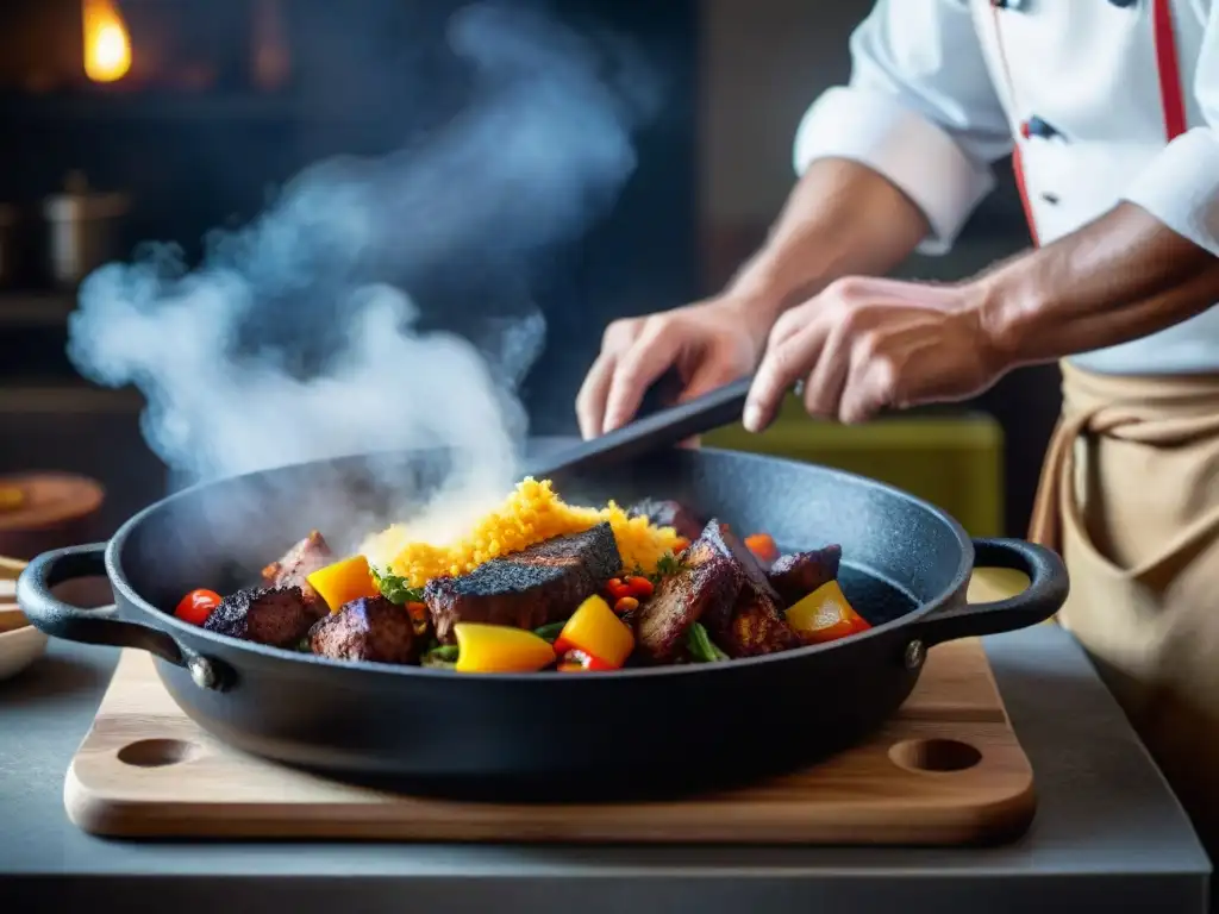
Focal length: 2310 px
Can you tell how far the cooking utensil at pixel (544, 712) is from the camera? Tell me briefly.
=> I'd say 37.5 inches.
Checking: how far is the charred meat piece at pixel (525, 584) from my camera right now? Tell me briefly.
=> Around 41.2 inches.
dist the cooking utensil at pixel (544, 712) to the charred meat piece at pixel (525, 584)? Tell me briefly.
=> 4.2 inches or so.
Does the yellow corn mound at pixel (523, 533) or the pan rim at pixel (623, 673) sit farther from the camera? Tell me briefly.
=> the yellow corn mound
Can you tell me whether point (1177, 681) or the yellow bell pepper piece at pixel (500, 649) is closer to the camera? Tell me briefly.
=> Pretty sure it's the yellow bell pepper piece at pixel (500, 649).
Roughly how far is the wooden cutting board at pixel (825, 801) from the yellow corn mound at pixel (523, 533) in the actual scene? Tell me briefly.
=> Just about 9.6 inches.
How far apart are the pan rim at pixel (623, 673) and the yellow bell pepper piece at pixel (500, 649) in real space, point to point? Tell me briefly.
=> My estimate is 3.7 inches.
